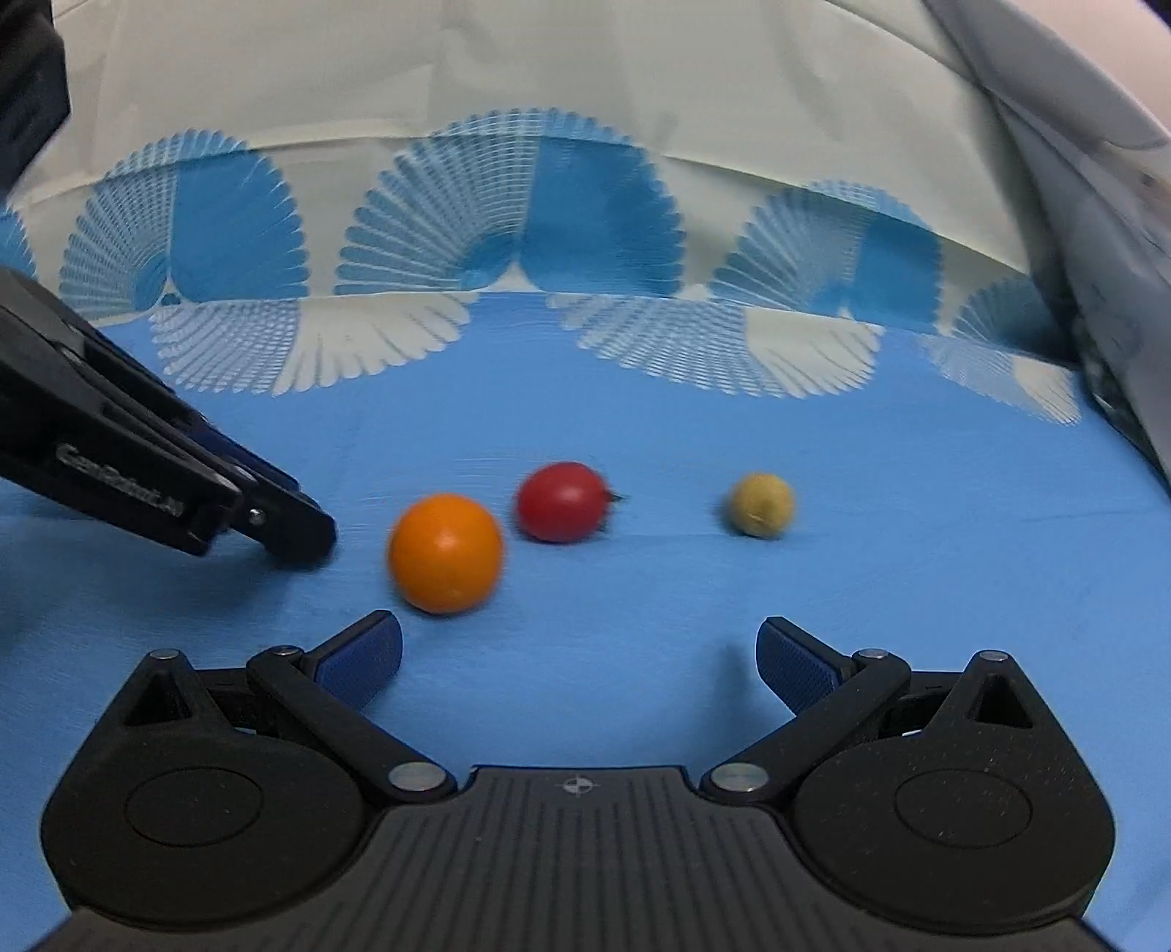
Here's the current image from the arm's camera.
<question>Planning a pinch grasp on the red fruit at (562, 500): how wide is it, in centimeters? Round it.</question>
<answer>3</answer>
<question>Of the orange fruit at (445, 551) and the yellow fruit at (760, 504), which sits deeper in the scene?</question>
<answer>yellow fruit</answer>
<question>Could you estimate how far the red fruit at (562, 500) is from the camera, in centimeters? Round it.</question>
<answer>19</answer>
